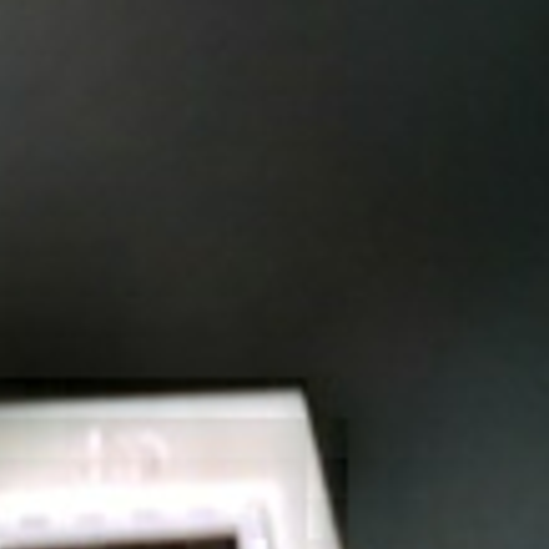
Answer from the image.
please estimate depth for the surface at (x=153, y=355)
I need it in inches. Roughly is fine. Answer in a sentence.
The camera sees the surface at (x=153, y=355) at a depth of 3 inches.

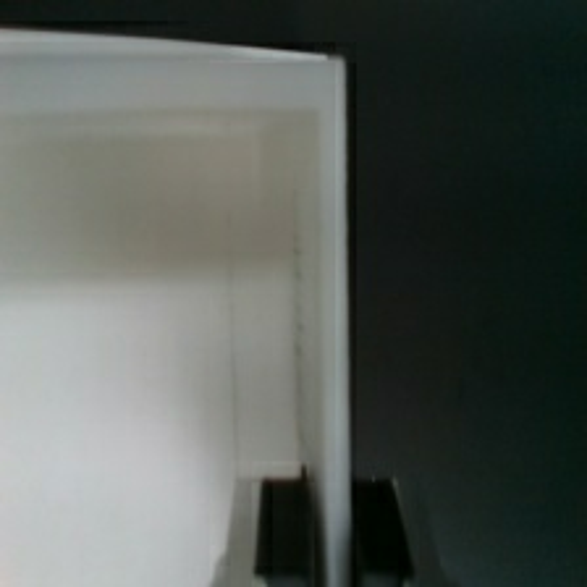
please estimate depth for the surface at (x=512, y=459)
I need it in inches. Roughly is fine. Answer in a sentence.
The camera sees the surface at (x=512, y=459) at a depth of 9 inches.

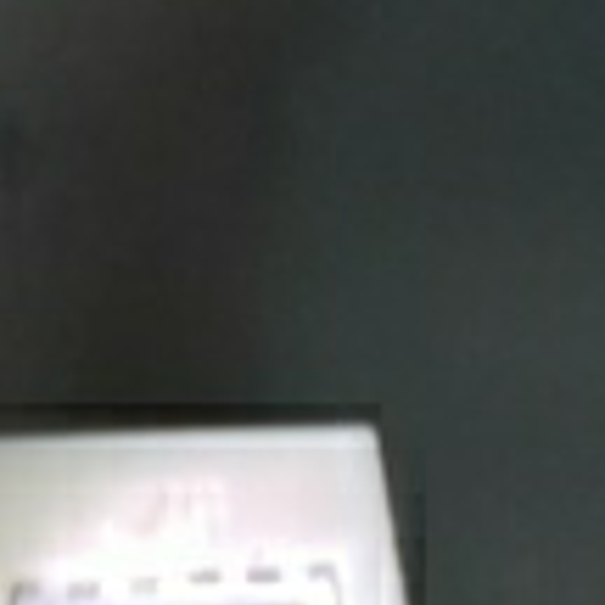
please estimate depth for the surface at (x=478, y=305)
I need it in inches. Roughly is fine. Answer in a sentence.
The camera sees the surface at (x=478, y=305) at a depth of 5 inches.

